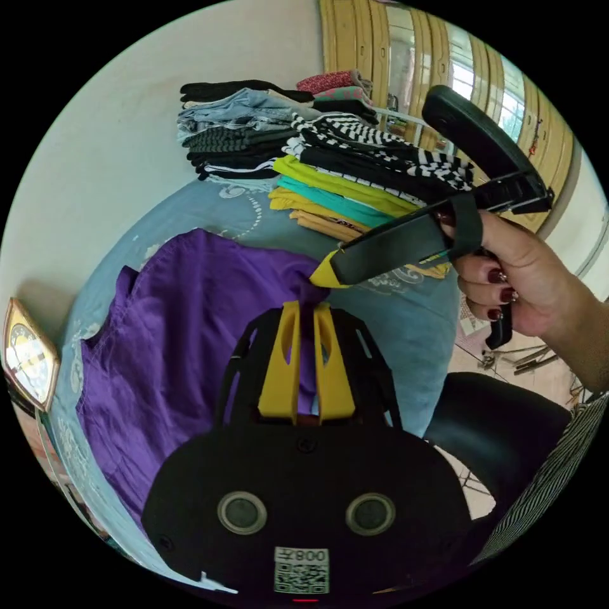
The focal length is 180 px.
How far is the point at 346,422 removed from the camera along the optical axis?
0.203 ft

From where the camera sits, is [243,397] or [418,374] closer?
[243,397]

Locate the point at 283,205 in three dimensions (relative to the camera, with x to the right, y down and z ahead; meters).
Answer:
(-0.058, -0.257, 0.399)

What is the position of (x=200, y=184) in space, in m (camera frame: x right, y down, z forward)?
(-0.436, -0.515, 0.550)

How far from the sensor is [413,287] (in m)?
0.31

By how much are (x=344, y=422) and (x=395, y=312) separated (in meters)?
0.27

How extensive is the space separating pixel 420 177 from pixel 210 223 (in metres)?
0.50

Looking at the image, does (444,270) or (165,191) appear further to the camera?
(165,191)

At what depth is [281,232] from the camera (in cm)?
39.1

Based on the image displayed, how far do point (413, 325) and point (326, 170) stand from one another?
331 millimetres

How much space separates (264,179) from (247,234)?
251 millimetres

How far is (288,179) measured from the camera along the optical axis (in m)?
0.33

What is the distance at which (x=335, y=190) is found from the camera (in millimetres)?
297

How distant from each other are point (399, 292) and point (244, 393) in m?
0.32

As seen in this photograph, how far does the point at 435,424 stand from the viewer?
20.7 centimetres

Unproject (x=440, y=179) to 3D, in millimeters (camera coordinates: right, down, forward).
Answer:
(211, -204, 186)

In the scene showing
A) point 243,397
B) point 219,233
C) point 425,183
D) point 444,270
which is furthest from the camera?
point 219,233

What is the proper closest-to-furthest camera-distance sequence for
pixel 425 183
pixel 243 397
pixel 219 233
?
pixel 243 397 < pixel 425 183 < pixel 219 233

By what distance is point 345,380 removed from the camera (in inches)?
2.87

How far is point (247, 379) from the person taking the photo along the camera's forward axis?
0.07 meters

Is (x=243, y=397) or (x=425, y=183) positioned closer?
(x=243, y=397)

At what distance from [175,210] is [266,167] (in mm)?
349

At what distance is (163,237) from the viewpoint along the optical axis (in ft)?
1.33
